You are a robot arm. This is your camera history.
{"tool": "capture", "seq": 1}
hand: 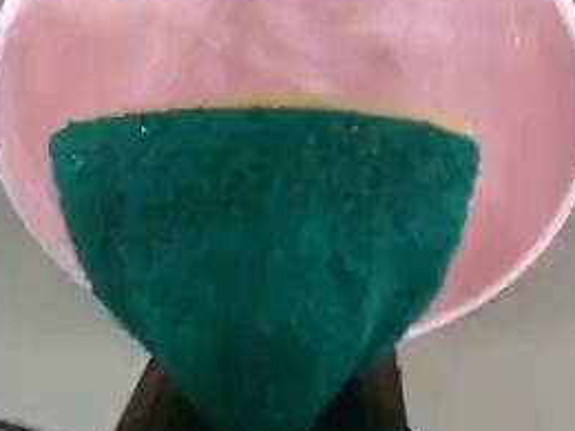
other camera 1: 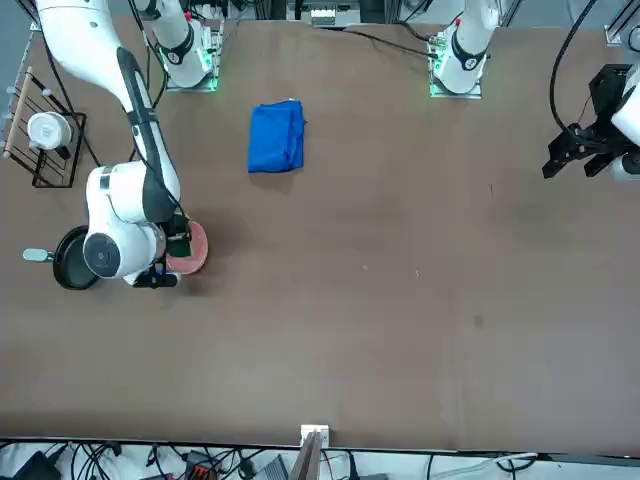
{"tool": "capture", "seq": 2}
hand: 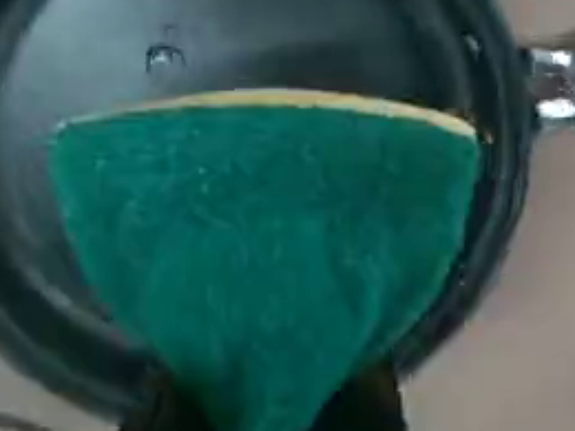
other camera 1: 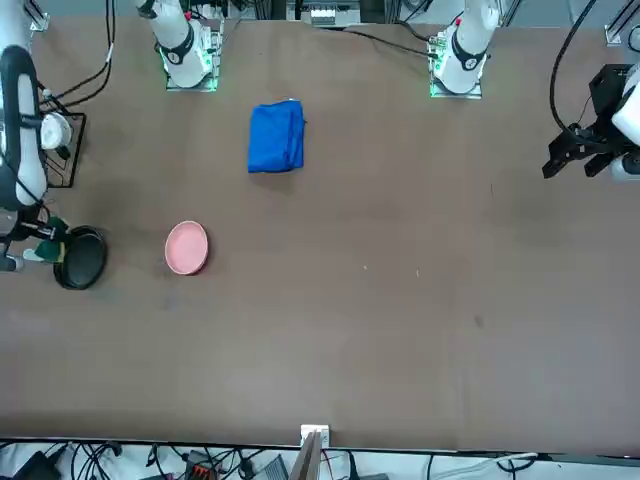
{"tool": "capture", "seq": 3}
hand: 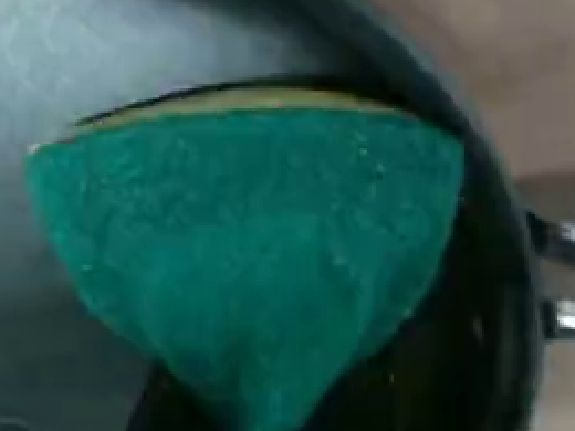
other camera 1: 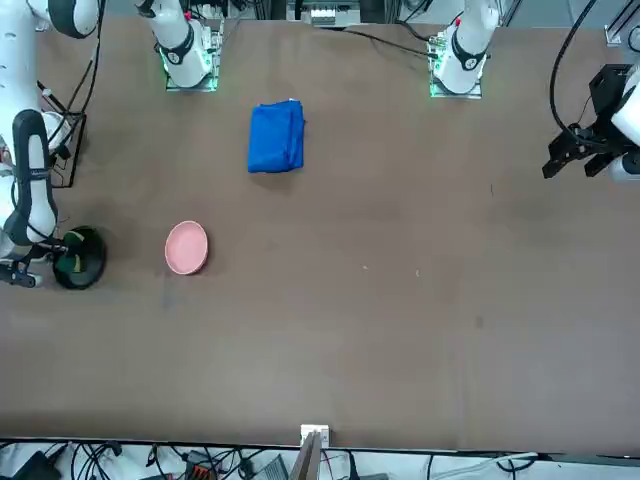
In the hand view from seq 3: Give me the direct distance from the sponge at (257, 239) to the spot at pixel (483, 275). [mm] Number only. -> 45
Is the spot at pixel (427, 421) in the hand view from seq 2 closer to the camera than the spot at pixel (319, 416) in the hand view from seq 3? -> No
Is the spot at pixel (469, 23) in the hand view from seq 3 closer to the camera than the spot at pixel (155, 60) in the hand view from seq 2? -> Yes
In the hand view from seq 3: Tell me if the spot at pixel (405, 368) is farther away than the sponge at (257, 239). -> Yes
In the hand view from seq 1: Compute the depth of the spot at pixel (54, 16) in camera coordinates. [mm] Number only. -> 189
